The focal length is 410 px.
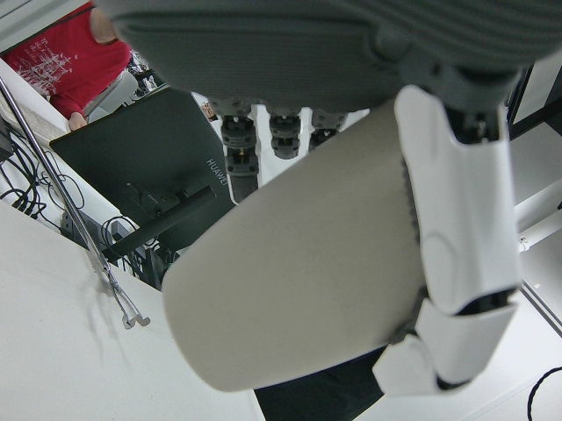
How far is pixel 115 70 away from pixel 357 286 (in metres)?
1.77

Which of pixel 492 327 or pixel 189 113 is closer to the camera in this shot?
pixel 492 327

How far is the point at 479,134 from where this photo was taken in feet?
0.24

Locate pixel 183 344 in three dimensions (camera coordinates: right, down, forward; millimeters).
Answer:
(-33, 45, 136)

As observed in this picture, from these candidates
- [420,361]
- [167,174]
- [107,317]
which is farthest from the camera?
[167,174]

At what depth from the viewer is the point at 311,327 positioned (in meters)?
0.12

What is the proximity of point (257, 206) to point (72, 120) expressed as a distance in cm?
147.3

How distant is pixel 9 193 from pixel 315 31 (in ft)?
2.76

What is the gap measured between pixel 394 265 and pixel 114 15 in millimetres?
85

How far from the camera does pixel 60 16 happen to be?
1.553ft

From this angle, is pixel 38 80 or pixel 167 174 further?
pixel 38 80

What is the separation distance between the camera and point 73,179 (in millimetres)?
1081

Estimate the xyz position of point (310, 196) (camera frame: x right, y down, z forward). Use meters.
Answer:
(0.008, -0.003, 0.110)

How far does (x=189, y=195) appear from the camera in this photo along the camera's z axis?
1070 mm

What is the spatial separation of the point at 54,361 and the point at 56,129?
0.83m

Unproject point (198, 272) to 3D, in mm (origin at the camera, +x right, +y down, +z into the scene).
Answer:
(-26, 20, 129)

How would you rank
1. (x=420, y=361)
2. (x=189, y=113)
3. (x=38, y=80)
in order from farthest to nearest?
1. (x=38, y=80)
2. (x=189, y=113)
3. (x=420, y=361)

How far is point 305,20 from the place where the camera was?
2.91 inches

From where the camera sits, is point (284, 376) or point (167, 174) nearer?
point (284, 376)

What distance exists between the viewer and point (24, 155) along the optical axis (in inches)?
35.46

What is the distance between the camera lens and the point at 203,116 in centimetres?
91.8

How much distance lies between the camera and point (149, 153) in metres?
0.94
